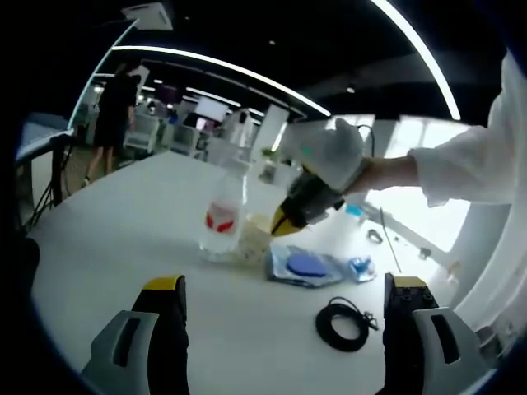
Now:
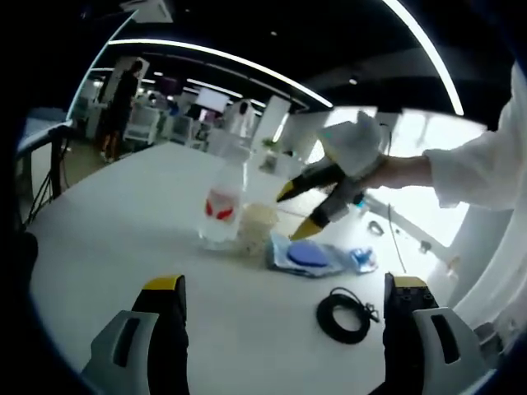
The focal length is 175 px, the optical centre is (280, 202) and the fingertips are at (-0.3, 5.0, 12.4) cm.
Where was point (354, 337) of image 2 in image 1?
[353, 345]
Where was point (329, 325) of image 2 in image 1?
[328, 334]
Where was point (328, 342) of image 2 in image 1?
[326, 350]
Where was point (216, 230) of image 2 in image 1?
[216, 242]
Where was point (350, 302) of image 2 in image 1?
[349, 311]
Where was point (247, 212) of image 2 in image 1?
[247, 225]
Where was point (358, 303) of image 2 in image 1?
[357, 312]
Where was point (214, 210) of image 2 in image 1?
[215, 222]
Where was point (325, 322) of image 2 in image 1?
[324, 331]
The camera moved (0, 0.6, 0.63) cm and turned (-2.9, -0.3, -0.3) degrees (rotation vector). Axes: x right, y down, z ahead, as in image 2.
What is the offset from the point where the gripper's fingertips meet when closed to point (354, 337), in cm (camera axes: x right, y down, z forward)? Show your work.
In image 1: (353, 345)
Lens distortion: too large to triangulate
Depth by eye ~ 18.9 cm
Right of the camera ~ 11.4 cm
Down from the camera ~ 20.7 cm
Offset = (right, down, depth) - fingertips = (11.4, 20.7, 18.9) - (-0.3, 5.0, 12.4) = (11.7, 15.7, 6.5) cm
If I closed now, would that point be between the fingertips? no
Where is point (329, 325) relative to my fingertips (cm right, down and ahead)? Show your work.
In image 1: (328, 334)
Lens distortion: too large to triangulate
Depth by eye ~ 20.6 cm
Right of the camera ~ 7.3 cm
Down from the camera ~ 18.3 cm
Offset = (right, down, depth) - fingertips = (7.3, 18.3, 20.6) - (-0.3, 5.0, 12.4) = (7.6, 13.3, 8.2) cm
If I closed now, would that point be between the fingertips? no
